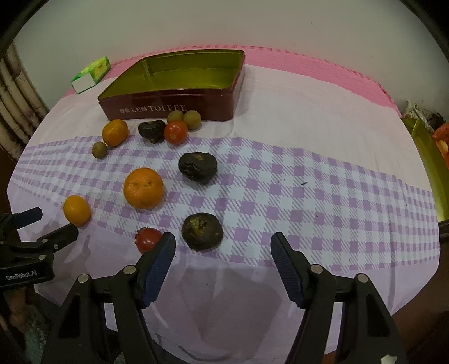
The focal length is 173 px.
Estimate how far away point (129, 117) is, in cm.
22.9
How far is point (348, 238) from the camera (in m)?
0.147
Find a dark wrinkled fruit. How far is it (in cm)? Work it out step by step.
Position in the image: (202, 230)
Endpoints: (182, 238), (221, 225)
Apparent span = √((221 − 182)² + (238 − 225)²) = 41 px
Actual span ≈ 3.5 cm
Depth = focal length × actual span / apparent span = 173 × 3.5 / 41 = 14.8 cm
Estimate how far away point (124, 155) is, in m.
0.203
